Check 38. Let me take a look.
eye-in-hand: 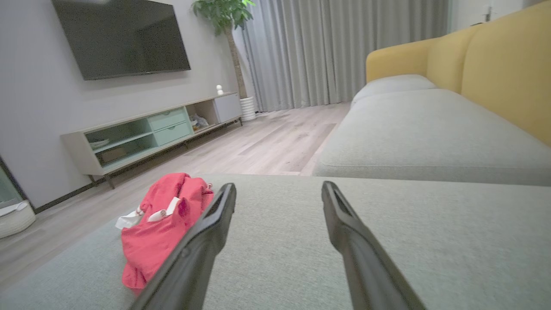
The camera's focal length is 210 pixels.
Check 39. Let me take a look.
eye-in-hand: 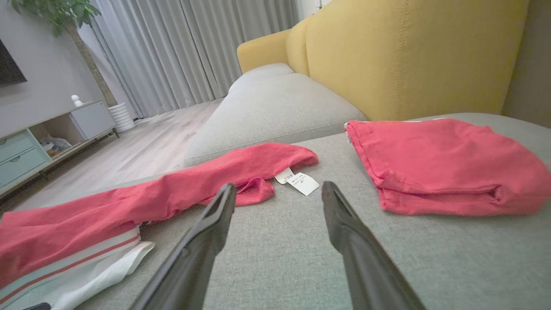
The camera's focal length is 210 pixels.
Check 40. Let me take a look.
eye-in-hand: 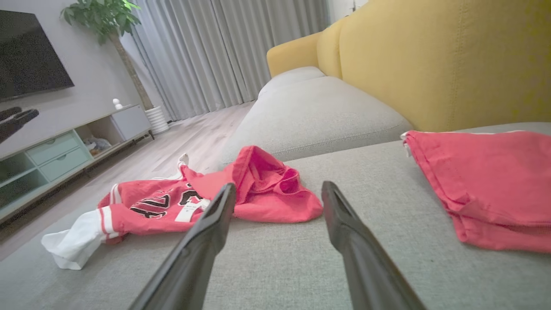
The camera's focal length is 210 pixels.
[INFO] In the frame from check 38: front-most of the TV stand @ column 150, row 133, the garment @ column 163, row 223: garment
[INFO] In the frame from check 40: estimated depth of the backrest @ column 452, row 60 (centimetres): 42
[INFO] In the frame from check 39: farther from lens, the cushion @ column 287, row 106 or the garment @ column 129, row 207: cushion
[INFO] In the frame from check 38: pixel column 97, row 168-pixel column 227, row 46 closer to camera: pixel column 97, row 168
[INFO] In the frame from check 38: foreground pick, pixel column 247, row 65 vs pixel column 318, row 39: pixel column 318, row 39
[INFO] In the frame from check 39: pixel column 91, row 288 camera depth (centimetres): 20
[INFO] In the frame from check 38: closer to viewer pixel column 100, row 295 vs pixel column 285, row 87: pixel column 100, row 295
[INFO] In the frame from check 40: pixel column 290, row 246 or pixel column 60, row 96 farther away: pixel column 60, row 96
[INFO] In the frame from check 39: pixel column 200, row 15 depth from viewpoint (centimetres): 299
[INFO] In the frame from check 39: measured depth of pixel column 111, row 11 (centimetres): 288
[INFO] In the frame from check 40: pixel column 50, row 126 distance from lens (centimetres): 198
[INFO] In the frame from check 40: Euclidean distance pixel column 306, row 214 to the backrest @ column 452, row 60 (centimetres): 46
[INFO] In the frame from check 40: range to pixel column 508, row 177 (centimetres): 17
